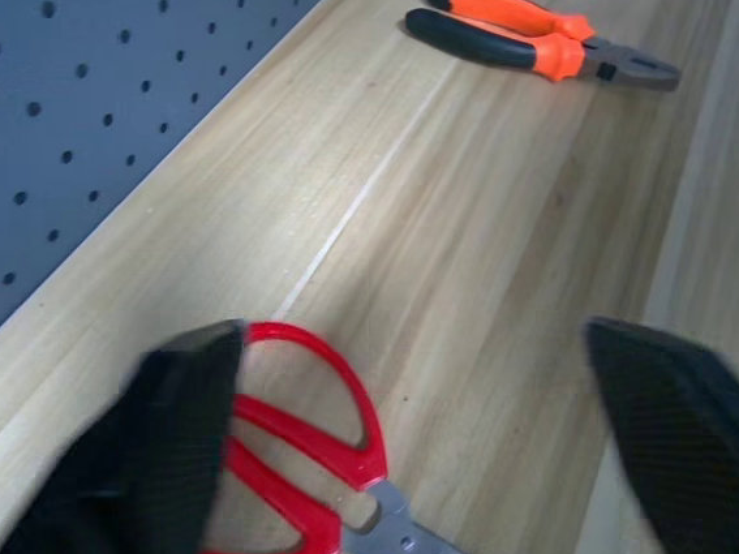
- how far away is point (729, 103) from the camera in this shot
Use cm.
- 30.3 centimetres
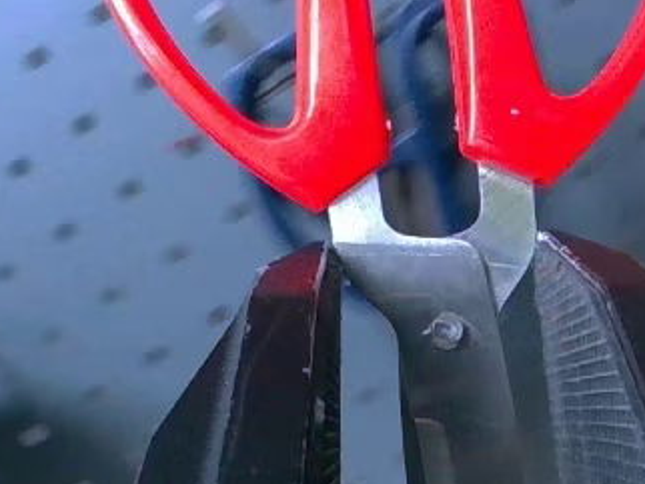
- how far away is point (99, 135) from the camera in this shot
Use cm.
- 27.6 centimetres
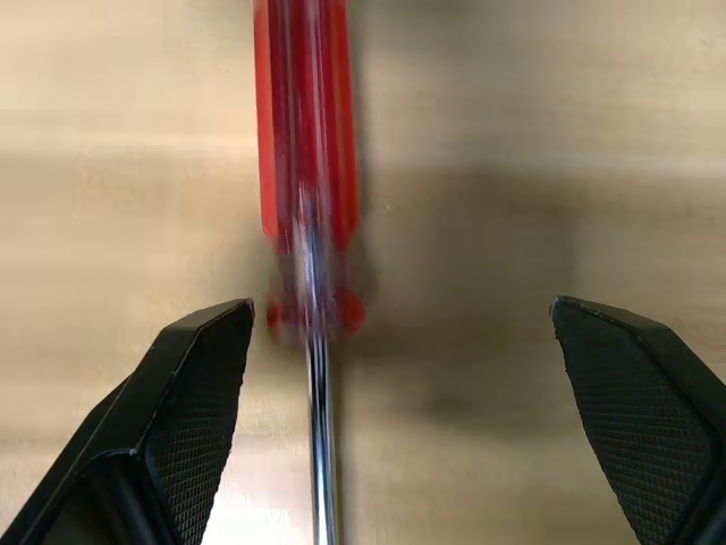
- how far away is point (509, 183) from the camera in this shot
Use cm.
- 12.9 centimetres
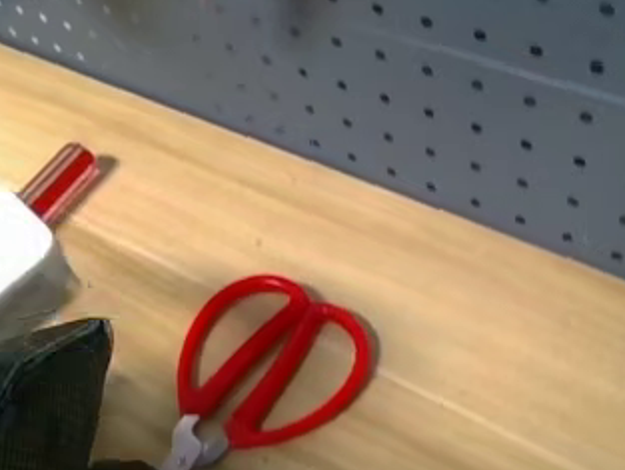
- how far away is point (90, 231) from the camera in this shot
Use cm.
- 45.3 centimetres
